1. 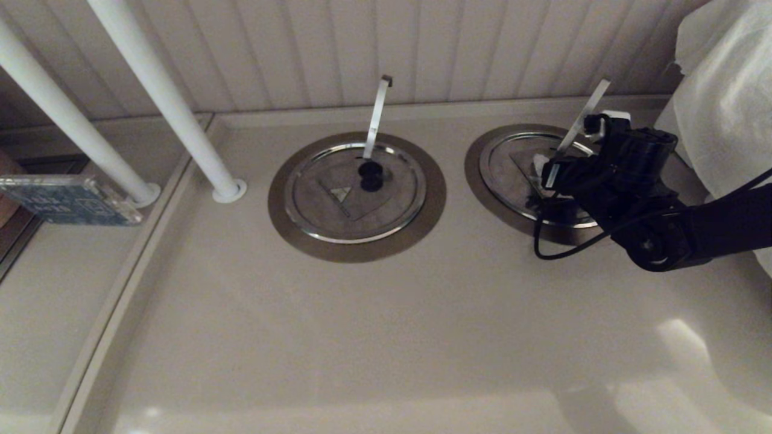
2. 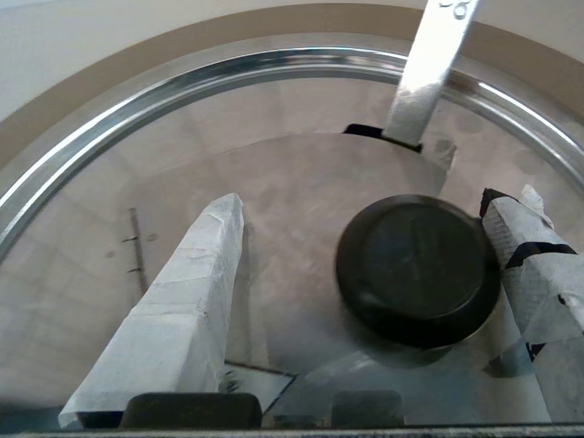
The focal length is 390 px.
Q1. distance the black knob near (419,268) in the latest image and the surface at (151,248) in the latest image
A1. 90 millimeters.

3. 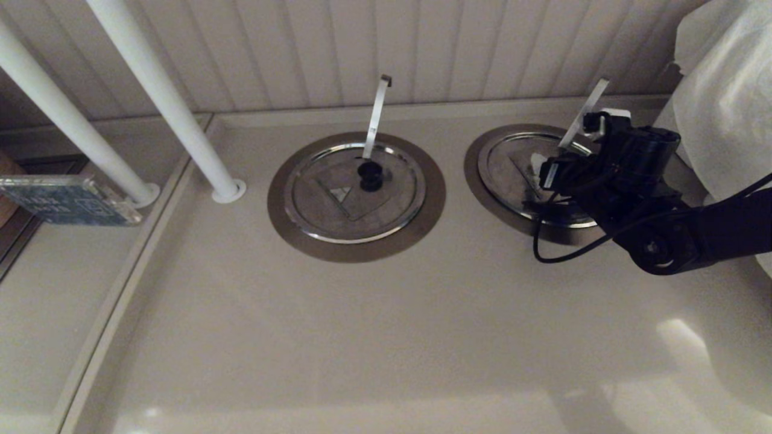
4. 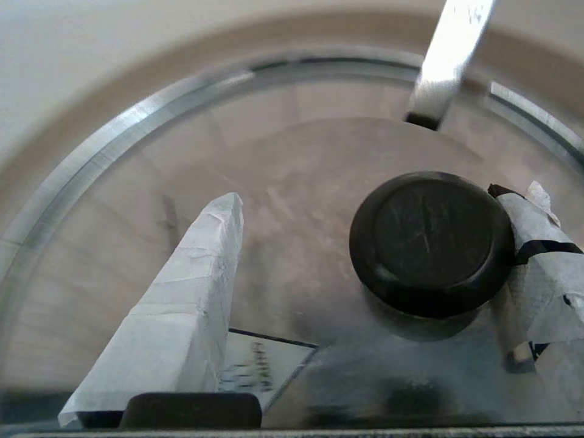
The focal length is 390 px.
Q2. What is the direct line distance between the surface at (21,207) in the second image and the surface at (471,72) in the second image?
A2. 180 millimeters.

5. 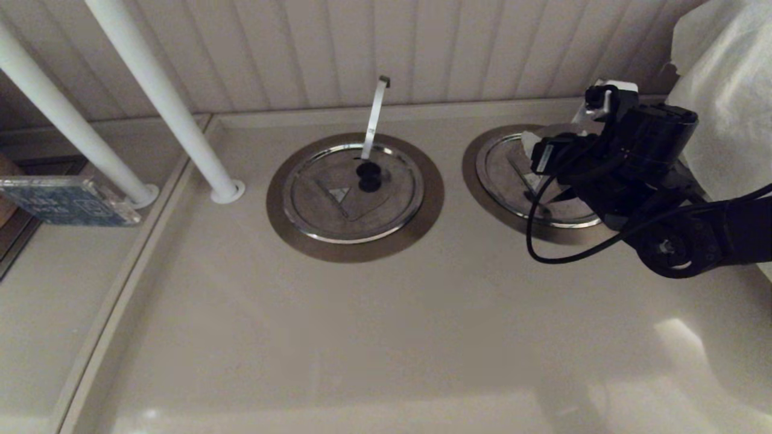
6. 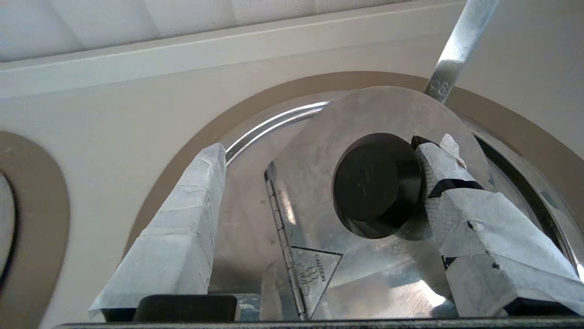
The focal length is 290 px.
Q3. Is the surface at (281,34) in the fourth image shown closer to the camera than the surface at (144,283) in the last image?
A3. No.

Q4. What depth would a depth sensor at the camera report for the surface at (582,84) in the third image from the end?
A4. 165 millimeters.

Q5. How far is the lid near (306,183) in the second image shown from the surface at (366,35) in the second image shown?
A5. 79 millimeters.

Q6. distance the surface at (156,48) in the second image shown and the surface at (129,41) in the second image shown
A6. 24 millimeters.

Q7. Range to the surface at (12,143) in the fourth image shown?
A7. 187 millimeters.

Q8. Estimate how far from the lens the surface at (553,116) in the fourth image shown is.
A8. 146 millimeters.

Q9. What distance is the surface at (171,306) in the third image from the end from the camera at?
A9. 84 millimeters.

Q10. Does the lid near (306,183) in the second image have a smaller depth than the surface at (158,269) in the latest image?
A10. No.

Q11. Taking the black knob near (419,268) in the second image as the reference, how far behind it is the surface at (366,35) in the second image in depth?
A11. 64 millimeters.

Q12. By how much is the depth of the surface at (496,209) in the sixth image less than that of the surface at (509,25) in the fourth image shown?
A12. 109 millimeters.

